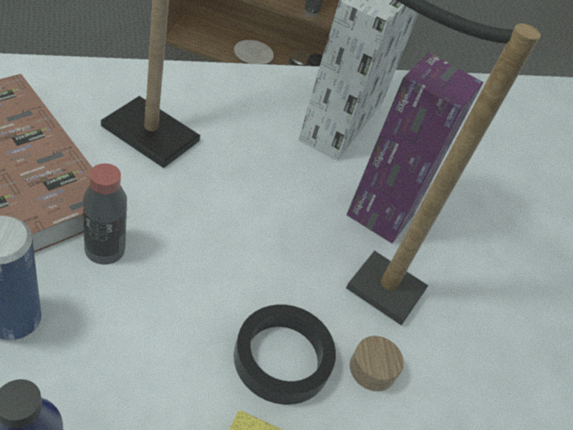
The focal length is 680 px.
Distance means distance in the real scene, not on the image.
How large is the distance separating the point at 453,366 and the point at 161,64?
0.48 meters

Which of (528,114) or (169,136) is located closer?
(169,136)

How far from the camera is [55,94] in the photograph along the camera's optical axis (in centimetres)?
90.1

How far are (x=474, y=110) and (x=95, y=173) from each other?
36.3cm

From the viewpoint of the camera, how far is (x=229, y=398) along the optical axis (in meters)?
0.67

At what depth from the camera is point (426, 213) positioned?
68.4cm

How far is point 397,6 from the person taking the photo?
793 millimetres

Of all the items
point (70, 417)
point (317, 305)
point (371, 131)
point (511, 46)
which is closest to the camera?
point (511, 46)

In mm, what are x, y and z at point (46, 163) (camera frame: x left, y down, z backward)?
(275, -60, -777)

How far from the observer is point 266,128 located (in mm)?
943

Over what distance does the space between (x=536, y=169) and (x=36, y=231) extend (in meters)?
0.71

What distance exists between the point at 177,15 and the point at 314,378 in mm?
1981

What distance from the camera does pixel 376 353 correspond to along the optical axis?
2.325ft

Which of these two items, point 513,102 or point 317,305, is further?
point 513,102

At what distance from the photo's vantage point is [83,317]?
0.70m

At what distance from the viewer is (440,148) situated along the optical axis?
0.73 m

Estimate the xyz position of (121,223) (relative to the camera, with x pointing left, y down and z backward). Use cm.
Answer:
(17.2, 0.9, -70.6)
